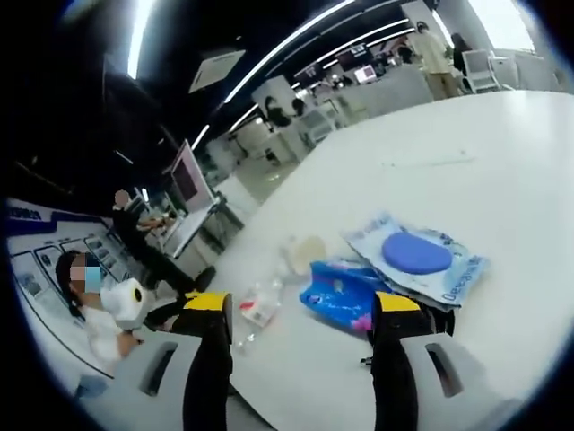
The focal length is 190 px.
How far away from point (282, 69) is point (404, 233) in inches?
186.83

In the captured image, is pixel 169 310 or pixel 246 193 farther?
pixel 246 193

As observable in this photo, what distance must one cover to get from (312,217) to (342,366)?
0.36m

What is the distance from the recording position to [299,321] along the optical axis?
10.58 inches

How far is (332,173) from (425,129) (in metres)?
0.38

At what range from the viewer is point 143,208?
3538mm

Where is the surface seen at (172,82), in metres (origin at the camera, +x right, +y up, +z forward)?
(-2.096, 2.157, 2.114)

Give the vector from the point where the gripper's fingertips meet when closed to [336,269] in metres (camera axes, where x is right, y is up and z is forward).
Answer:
(0.045, -0.029, 0.126)

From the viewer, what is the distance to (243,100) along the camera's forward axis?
3.94 metres

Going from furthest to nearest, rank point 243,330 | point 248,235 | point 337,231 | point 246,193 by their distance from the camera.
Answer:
point 246,193
point 248,235
point 337,231
point 243,330

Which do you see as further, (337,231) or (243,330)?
(337,231)

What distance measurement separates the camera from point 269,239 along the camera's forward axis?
20.89 inches

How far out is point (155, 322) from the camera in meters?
0.21

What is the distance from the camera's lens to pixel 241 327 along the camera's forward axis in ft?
1.04

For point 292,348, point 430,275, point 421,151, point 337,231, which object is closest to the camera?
point 430,275

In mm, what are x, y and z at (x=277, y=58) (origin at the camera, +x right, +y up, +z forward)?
(-457, 3543, 3374)

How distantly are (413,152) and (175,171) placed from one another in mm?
919

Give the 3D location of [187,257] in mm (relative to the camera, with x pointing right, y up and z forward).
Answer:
(-1101, -474, 1641)

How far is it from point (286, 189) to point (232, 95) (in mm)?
4303

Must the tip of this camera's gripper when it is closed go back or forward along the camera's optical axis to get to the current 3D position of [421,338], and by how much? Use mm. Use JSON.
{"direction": "back", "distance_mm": 76}

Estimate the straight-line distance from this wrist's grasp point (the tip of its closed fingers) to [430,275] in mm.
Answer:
150

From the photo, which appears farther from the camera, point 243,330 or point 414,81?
point 414,81

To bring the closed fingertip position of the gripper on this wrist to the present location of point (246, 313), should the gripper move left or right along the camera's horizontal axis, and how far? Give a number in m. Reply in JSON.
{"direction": "left", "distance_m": 0.095}

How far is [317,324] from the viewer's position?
247 millimetres

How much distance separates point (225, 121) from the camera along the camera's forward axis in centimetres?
418.9

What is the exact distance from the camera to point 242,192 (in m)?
2.17

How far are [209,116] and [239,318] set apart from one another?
194.45 inches
